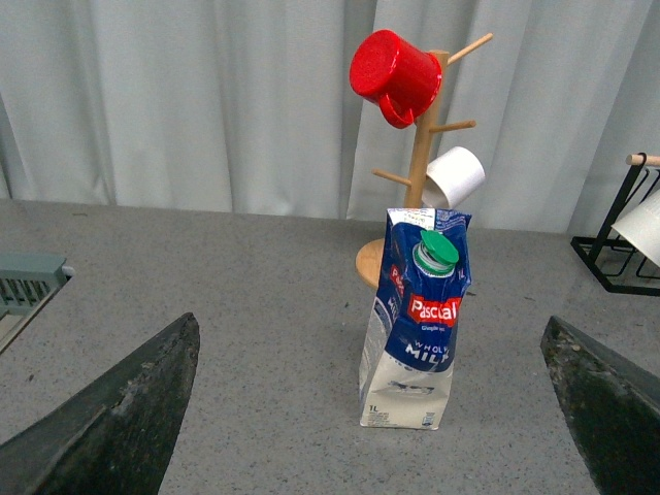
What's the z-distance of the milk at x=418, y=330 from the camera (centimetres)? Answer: 29.2 cm.
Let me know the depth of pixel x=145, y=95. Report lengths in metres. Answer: 0.612 m.
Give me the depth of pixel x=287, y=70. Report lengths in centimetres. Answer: 58.6 cm.
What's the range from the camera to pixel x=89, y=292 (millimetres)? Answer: 524 mm.
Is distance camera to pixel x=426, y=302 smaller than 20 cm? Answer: Nope.
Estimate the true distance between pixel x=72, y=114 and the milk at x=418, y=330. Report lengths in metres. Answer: 0.645 m.
